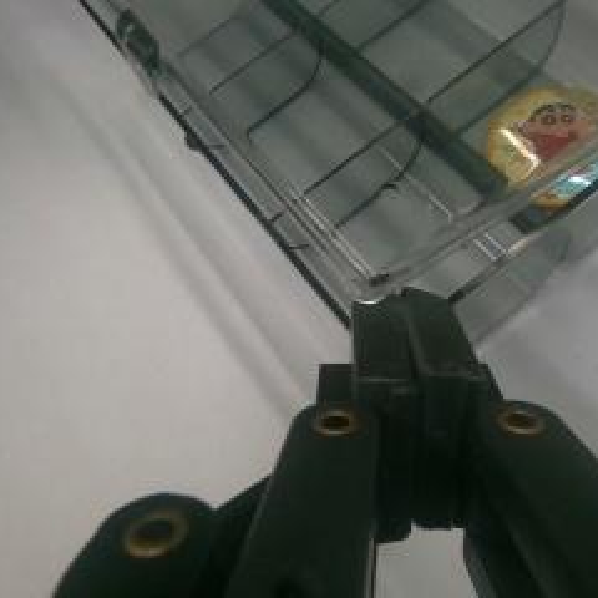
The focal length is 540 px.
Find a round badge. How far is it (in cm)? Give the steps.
Location: (554, 115)
Edges: (488, 160), (587, 92)
Size in pixels = √((587 − 488)² + (160 − 92)²) = 120 px
Actual size ≈ 4.0 cm
Depth = focal length × actual size ÷ size in pixels = 540 × 4.0 ÷ 120 = 18.0 cm
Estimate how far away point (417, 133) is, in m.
0.185
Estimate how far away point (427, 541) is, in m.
0.143
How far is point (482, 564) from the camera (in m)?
0.069
